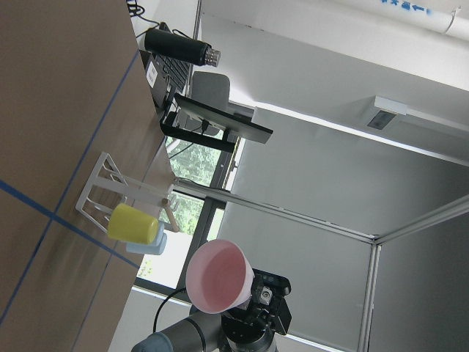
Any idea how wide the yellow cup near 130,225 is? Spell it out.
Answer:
Seven centimetres.
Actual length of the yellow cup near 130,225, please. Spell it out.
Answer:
Nine centimetres.
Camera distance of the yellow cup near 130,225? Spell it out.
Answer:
Sixty-eight centimetres.
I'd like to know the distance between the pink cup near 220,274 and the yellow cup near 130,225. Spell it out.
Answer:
Twenty-three centimetres.
